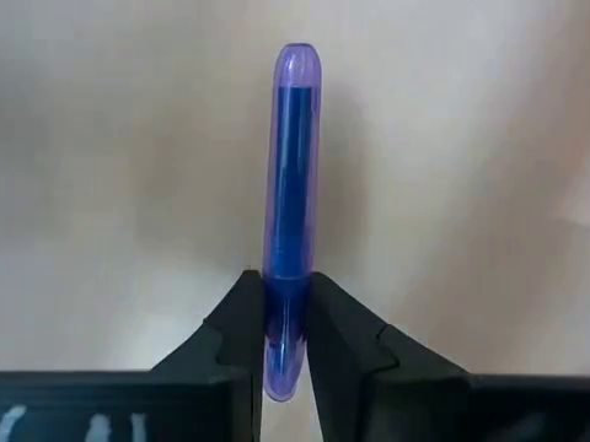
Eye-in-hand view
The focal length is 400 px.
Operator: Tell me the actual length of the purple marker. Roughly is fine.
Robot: About 0.09 m
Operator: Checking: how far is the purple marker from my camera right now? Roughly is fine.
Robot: About 0.08 m
